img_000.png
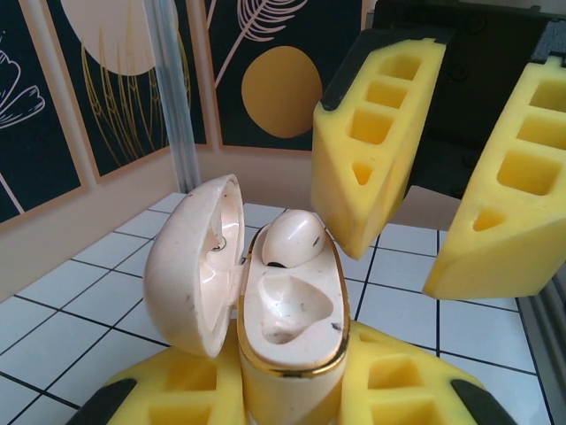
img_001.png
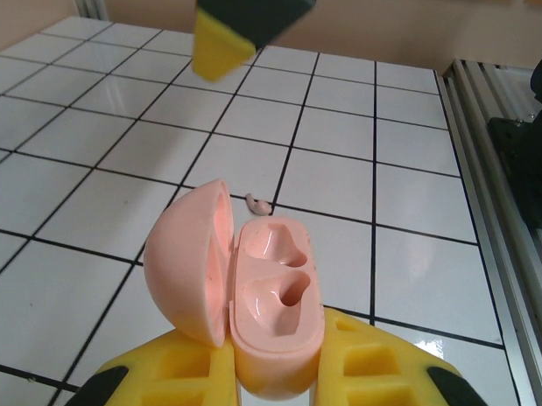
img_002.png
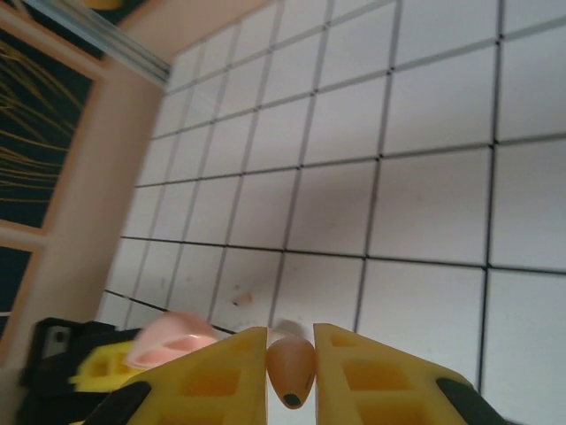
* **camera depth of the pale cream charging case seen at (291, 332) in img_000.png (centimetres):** 7.1
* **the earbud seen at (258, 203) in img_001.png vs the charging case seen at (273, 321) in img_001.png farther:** earbud
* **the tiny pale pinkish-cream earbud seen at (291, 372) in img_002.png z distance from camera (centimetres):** 7.9
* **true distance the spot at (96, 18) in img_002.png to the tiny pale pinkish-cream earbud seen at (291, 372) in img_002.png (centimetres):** 80.9
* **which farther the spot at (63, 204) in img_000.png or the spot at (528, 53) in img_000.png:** spot at (63, 204) in img_000.png
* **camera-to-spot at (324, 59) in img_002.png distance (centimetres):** 43.9
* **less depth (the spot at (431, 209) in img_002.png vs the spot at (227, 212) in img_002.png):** spot at (431, 209) in img_002.png
